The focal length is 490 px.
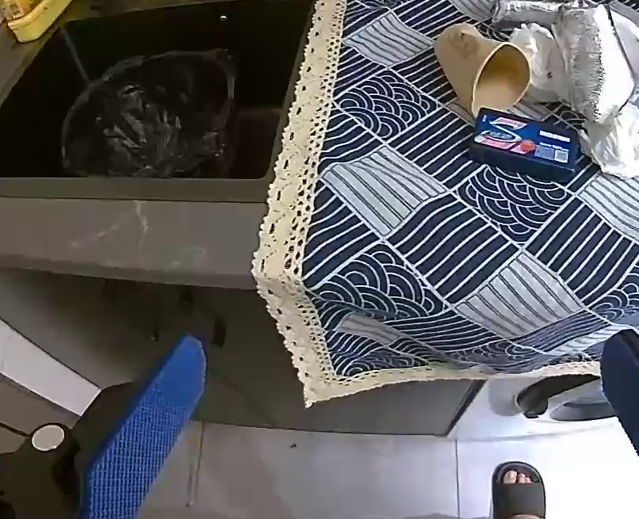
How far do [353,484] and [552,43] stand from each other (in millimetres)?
1020

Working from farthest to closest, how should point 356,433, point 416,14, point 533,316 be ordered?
point 356,433
point 416,14
point 533,316

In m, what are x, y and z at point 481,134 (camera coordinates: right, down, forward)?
(0.134, -0.104, 0.382)

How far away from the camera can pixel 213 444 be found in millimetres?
1158

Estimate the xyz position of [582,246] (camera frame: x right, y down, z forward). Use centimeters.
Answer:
(20.1, -0.6, 33.9)

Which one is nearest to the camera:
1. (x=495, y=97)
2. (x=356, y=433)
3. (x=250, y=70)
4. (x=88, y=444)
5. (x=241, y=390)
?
(x=88, y=444)

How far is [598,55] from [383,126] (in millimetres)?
203

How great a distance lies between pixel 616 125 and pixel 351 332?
0.959 ft

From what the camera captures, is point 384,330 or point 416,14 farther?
point 416,14

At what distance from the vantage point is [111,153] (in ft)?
2.118

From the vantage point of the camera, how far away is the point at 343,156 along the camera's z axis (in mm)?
408

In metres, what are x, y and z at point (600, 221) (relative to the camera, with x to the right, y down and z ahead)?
(0.226, -0.027, 0.349)

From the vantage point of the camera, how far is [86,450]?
3.05 inches

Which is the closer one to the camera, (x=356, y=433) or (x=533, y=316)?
(x=533, y=316)

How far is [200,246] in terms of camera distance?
1.253ft

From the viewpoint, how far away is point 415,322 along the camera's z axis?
1.244 feet

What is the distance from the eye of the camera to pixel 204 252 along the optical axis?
0.379m

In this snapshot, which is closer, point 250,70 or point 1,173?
point 1,173

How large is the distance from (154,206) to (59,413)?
63.8 centimetres

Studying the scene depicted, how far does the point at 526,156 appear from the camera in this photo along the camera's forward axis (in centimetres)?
36.6

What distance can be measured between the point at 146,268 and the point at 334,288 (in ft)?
0.502

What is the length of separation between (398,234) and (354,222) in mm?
35

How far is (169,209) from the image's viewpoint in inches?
15.86
